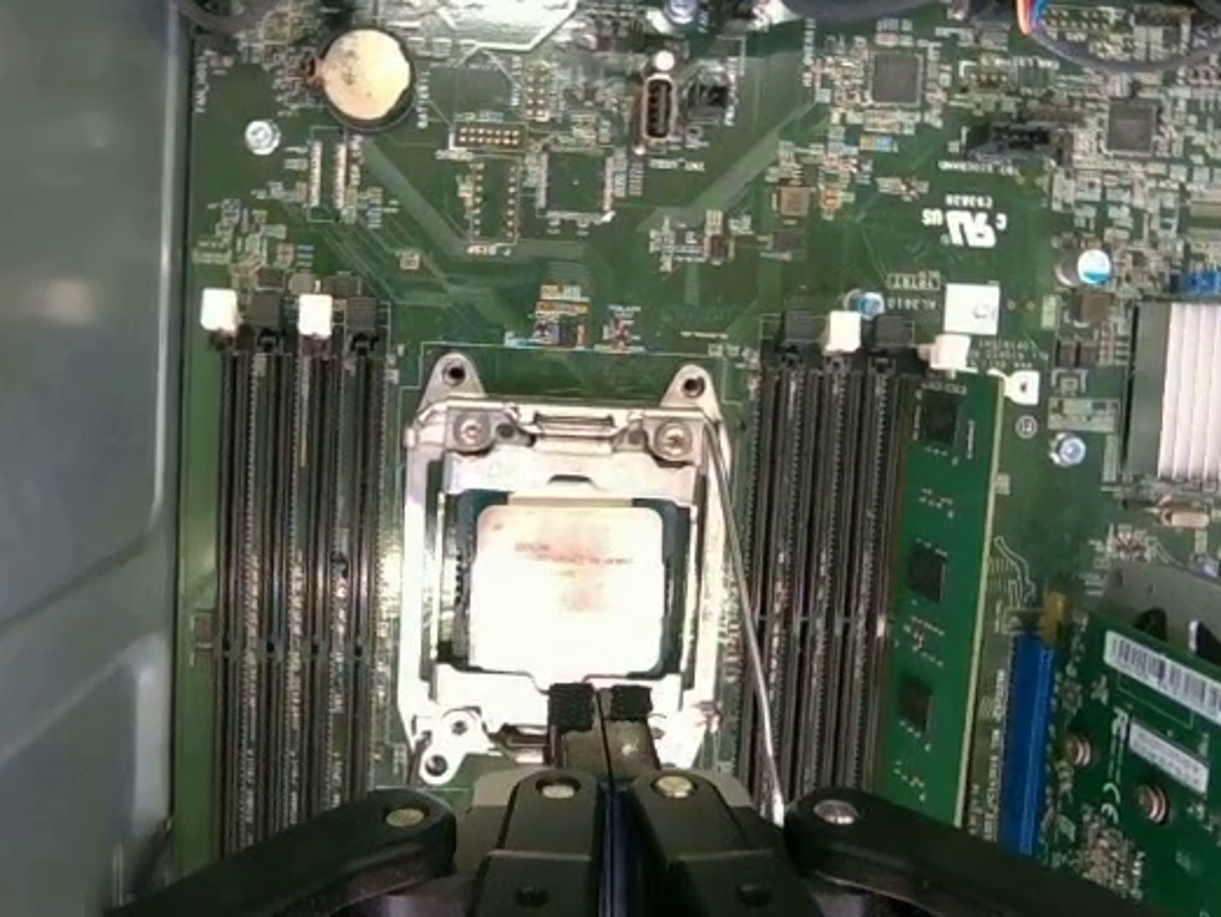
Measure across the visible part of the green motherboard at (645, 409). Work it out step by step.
Physical span ≈ 22.6 cm
Edges: (185, 409), (1133, 409)
Span in pixels = 1133 − 185 = 948 px
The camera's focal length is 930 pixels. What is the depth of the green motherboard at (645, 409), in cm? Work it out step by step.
Depth = focal length × physical span ÷ span in pixels = 930 × 22.6 ÷ 948 = 22.2 cm
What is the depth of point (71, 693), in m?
0.174
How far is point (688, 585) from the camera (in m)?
0.215
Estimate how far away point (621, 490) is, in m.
0.212
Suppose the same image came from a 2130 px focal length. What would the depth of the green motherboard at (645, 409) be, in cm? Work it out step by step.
Depth = focal length × physical span ÷ span in pixels = 2130 × 22.6 ÷ 948 = 50.8 cm
